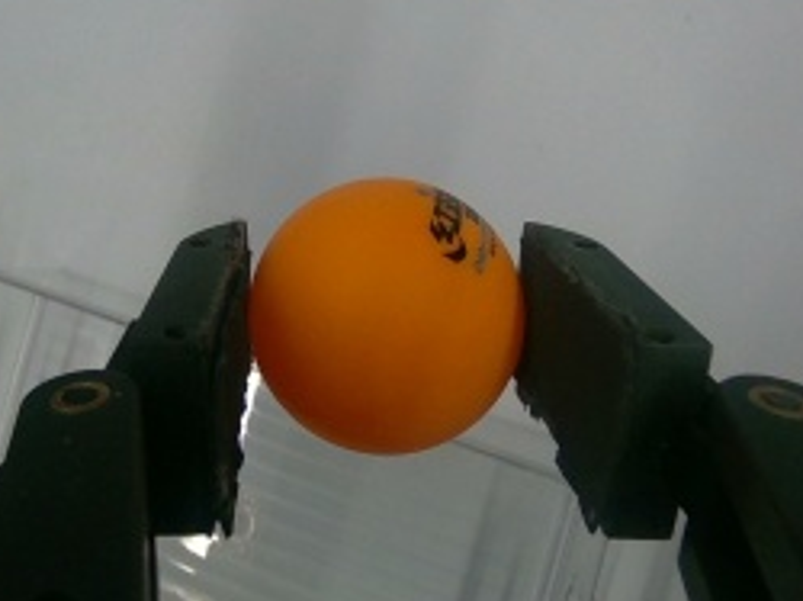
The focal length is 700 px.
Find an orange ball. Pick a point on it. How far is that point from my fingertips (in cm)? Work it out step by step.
Where the fingertips would meet: at (383, 281), depth: about 11.4 cm
Orange ball: at (387, 294), depth: about 7.9 cm
Forward = object depth - fingertip depth = 7.9 - 11.4 = -3.5 cm
Right of the fingertips: about -0.2 cm
Down from the fingertips: about -0.1 cm
Straight-line distance = sqrt(forward^2 + right^2 + down^2) = sqrt((-3.5)^2 + (-0.2)^2 + (-0.1)^2) = 3.5 cm
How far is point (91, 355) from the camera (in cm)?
33.1
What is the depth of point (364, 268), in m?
0.08
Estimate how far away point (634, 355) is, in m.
0.07
